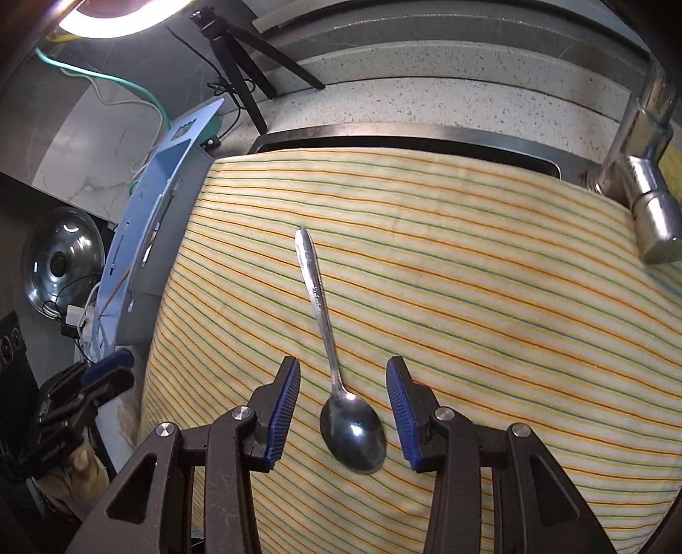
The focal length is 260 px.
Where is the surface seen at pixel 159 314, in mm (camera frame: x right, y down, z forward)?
(-209, 21, 247)

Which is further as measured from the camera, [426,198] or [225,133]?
[225,133]

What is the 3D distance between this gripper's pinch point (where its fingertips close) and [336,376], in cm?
1.8

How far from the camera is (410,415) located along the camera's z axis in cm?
7.8

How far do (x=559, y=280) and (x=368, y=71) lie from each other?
313mm

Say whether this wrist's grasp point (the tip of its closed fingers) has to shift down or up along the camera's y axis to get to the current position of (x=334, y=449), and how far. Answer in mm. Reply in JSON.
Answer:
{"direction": "down", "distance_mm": 49}

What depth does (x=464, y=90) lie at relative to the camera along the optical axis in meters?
0.193

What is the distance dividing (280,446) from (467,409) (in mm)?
90

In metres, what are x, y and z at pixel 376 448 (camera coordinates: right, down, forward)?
(0.018, 0.081, 0.122)

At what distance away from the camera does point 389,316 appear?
0.141 meters

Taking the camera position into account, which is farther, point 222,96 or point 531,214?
point 222,96

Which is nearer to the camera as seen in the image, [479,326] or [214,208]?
[479,326]

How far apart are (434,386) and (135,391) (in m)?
0.422

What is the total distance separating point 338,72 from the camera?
0.822ft

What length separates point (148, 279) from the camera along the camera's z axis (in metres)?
0.235

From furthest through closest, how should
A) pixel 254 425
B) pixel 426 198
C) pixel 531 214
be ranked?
1. pixel 426 198
2. pixel 531 214
3. pixel 254 425

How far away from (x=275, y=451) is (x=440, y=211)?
0.475 feet

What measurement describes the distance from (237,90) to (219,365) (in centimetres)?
31.7

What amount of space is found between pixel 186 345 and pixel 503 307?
0.829ft

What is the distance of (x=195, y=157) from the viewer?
23.4 cm

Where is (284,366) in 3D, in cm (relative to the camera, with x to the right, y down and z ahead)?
(-2.5, 3.1, 10.9)

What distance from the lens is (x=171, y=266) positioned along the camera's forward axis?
10.24 inches

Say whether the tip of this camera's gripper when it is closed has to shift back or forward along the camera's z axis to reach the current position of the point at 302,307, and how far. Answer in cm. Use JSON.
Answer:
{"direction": "forward", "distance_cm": 3.8}

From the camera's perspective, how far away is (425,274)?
13.7cm

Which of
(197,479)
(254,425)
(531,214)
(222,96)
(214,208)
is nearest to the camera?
(254,425)

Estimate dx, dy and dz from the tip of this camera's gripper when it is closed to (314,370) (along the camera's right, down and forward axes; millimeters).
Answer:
(-18, 8, 25)

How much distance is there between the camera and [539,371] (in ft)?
0.327
